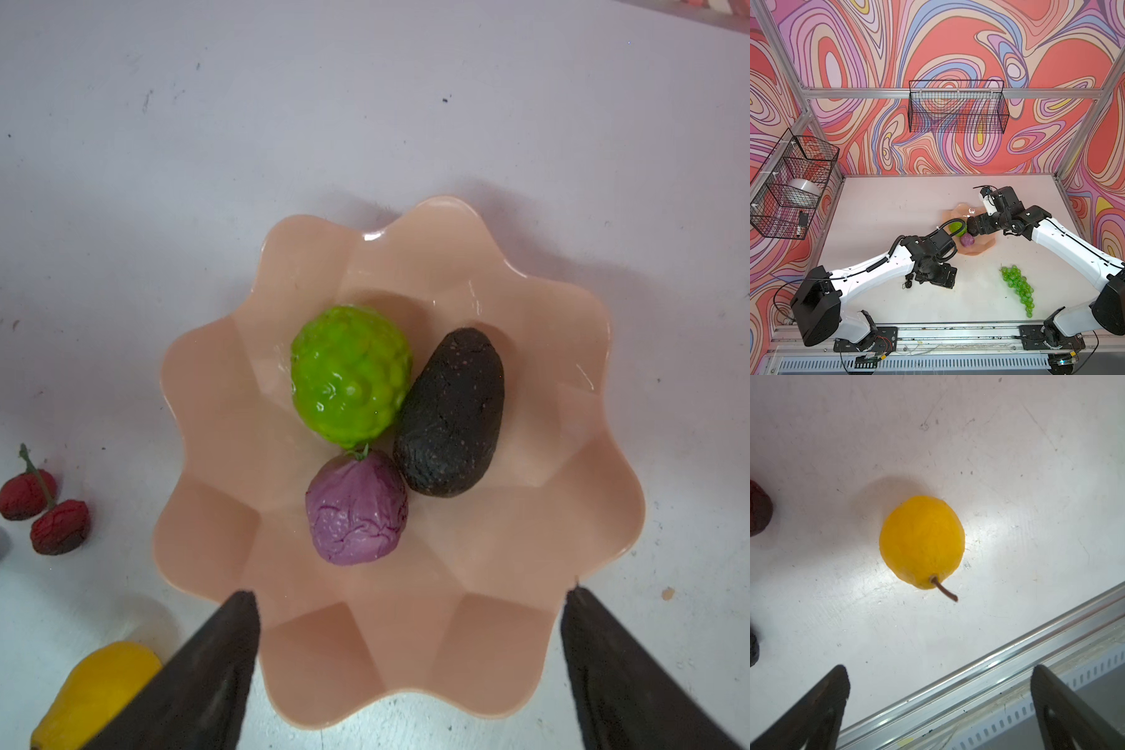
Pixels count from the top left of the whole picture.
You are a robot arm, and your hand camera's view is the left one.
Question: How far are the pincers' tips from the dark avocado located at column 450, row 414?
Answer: It's 5.0 inches.

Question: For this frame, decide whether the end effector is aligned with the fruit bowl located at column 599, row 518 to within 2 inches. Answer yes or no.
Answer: no

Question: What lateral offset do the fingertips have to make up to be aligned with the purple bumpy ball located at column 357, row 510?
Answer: 1.0 inches left to line up with the purple bumpy ball located at column 357, row 510.

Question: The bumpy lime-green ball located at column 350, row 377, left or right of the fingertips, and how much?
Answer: 1.1 inches left, more or less.

